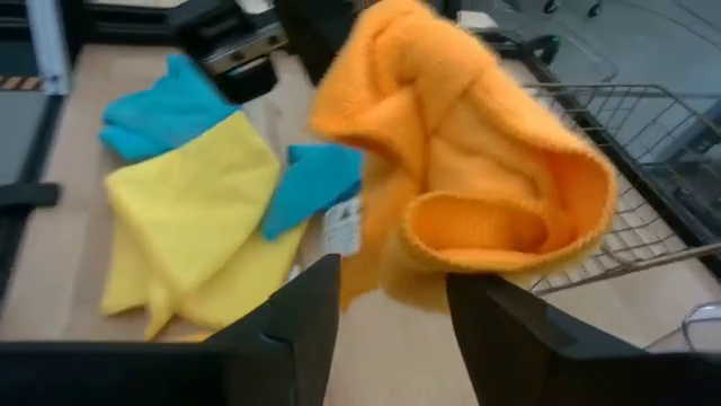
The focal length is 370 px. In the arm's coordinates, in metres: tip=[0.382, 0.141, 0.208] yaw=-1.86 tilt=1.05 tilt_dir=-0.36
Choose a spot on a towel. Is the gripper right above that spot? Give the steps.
Towel: at (473, 192)
Going straight down, the gripper lands at: (398, 267)
Offset right in the picture ≈ 0.017 m
Offset up in the picture ≈ 0.011 m
Picture right, in the arm's axes = (cos(yaw), sin(yaw)) = (cos(-1.86), sin(-1.86)) = (-0.285, -0.958)
Picture up, in the arm's axes = (-sin(yaw), cos(yaw)) = (0.958, -0.285)
Move = offset right × picture right + offset up × picture up = 0.017 × (-0.285, -0.958) + 0.011 × (0.958, -0.285) = (0.006, -0.019) m
Target = tip + move = (0.382, 0.141) + (0.006, -0.019) = (0.388, 0.122) m
Length of the move = √(0.006² + (-0.019)²) = 0.01992 m
Lined up (within 0.02 m)? 0.01992 < 0.02, so yes
